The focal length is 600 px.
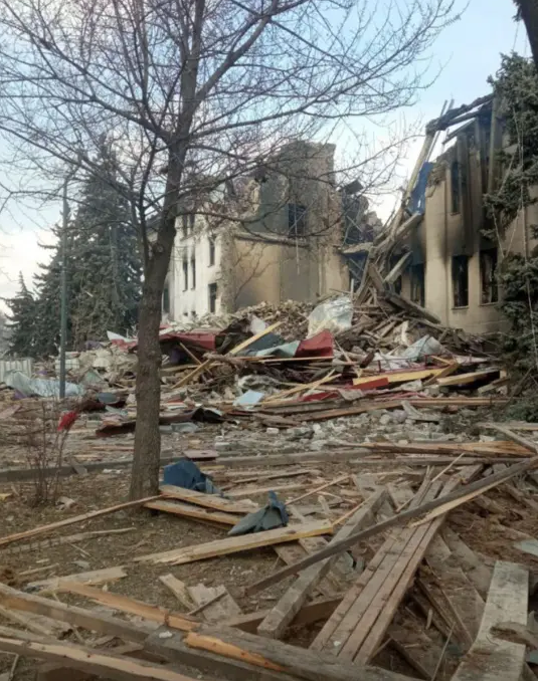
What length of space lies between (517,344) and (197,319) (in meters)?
17.9

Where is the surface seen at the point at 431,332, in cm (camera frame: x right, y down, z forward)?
(563, -26, 2045)

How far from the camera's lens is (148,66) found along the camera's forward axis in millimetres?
5062

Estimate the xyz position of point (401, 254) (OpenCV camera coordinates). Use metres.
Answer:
(5.54, -3.59, 24.67)

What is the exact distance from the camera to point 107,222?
5.81 metres

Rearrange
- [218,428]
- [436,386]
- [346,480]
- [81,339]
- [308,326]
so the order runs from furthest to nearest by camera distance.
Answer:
[81,339] > [308,326] > [436,386] > [218,428] > [346,480]

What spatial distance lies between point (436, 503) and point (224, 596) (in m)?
2.05

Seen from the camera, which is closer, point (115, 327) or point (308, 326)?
point (308, 326)

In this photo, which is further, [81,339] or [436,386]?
[81,339]

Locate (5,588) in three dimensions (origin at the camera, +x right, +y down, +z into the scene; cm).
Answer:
(-165, 155, 381)

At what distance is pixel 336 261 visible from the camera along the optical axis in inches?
1285

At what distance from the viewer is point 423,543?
4.36m

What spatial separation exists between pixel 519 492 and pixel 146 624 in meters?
4.52

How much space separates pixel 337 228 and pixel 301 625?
4092 mm

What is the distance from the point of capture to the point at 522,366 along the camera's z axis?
13.7m

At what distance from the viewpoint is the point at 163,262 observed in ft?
18.9

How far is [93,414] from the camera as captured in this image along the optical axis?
14828 mm

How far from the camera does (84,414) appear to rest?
48.3 ft

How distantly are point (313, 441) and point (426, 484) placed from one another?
4.39 meters

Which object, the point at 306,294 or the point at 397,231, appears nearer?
the point at 397,231

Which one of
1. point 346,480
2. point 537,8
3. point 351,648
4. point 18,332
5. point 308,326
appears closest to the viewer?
point 537,8

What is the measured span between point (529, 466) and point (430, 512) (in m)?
1.77

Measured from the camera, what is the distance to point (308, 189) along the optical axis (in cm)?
604
